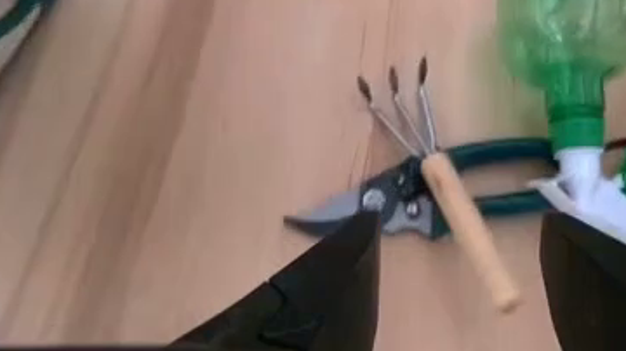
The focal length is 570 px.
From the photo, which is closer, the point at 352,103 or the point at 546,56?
the point at 546,56

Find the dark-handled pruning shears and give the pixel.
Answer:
[372,202]

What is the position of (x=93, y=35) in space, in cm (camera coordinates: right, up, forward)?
(-13.1, 8.6, 36.4)

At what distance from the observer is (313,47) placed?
0.360m

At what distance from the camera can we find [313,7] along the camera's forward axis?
0.372 metres

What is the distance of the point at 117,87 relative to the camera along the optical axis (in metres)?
0.351

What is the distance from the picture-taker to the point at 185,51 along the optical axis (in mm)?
360

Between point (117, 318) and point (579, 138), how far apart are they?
0.255 m

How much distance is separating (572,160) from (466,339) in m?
0.112

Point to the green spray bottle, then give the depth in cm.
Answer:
(569, 18), 29.2 cm

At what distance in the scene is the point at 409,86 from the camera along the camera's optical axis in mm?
350

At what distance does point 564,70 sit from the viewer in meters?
0.293

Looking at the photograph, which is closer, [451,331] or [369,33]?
[451,331]

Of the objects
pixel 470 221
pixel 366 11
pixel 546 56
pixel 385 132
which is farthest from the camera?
pixel 366 11

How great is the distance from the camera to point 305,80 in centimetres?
35.2

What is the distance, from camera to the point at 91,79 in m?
0.353

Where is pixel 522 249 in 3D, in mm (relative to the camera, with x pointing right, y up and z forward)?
(120, -43, 310)

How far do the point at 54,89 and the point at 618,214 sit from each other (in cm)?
32.8

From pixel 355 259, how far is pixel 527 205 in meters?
0.249
